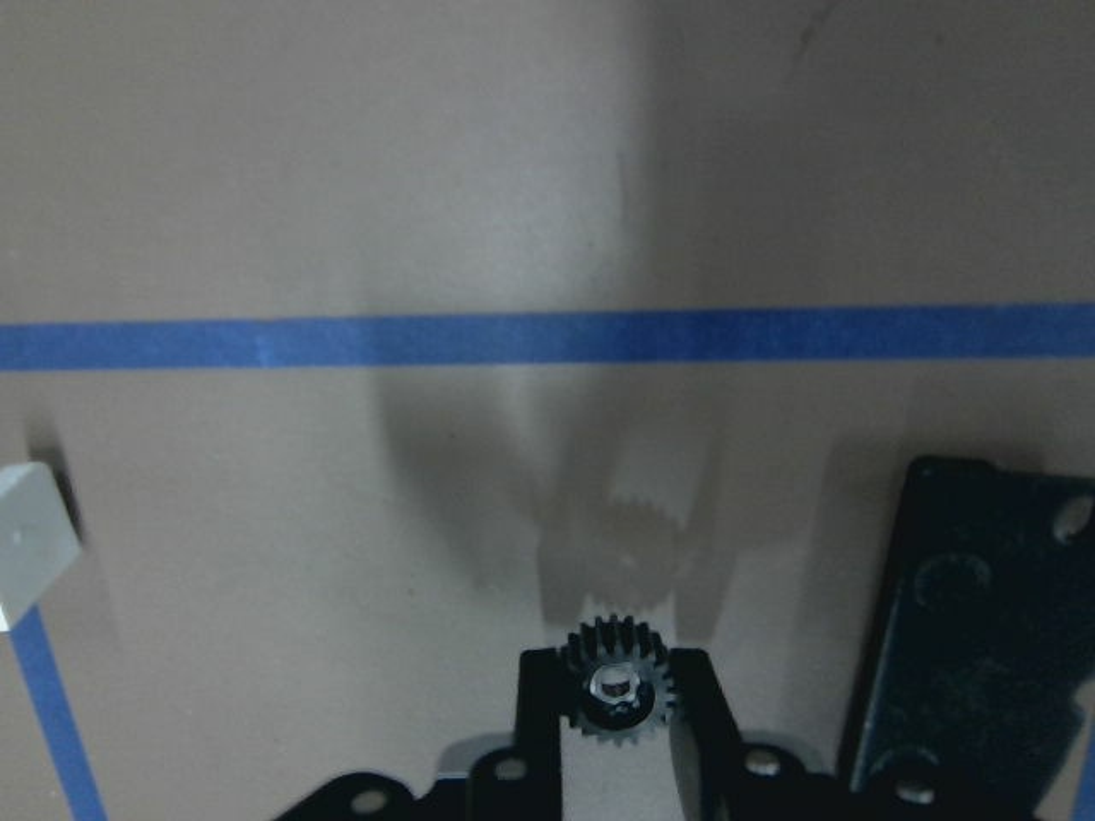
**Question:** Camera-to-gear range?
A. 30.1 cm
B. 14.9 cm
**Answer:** B. 14.9 cm

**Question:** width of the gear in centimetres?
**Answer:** 1.8 cm

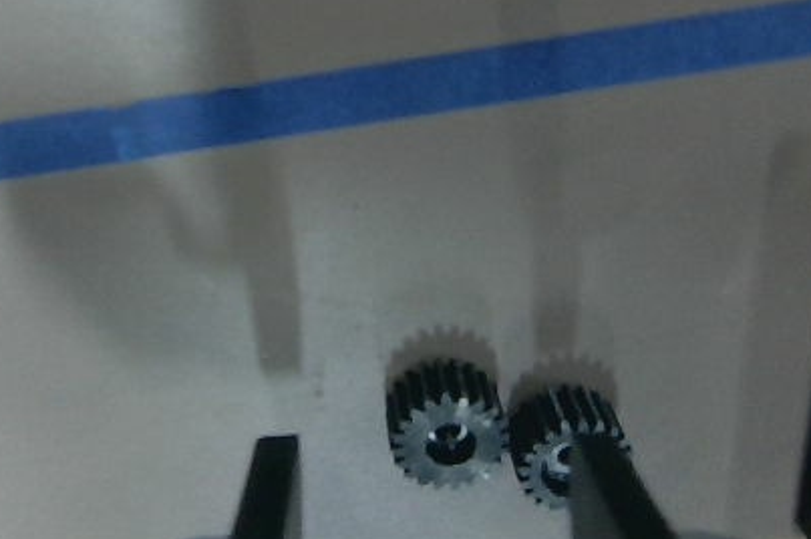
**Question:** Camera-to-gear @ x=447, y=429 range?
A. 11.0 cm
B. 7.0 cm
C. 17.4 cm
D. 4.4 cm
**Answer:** C. 17.4 cm

